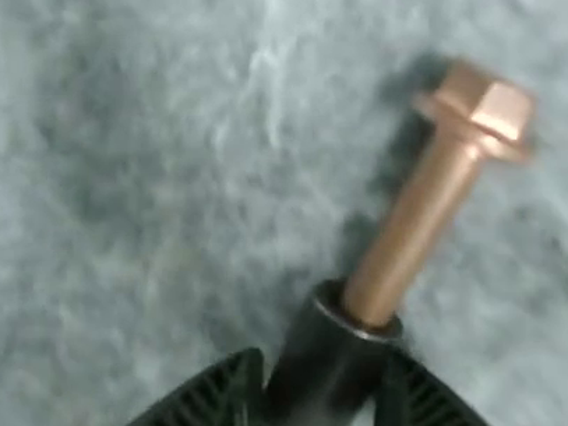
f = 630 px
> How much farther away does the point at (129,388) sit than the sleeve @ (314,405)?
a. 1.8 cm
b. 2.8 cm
b
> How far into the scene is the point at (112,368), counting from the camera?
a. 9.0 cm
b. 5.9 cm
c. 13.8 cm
c
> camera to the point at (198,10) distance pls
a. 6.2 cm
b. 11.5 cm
b
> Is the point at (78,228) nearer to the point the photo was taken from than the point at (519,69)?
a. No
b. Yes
a
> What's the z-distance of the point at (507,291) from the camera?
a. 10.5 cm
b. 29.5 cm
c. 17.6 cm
a
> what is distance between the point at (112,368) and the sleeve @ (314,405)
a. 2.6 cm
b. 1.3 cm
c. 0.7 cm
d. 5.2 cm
d
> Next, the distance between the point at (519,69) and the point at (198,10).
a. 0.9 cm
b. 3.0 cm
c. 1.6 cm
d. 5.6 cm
d
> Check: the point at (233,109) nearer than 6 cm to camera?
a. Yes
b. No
b
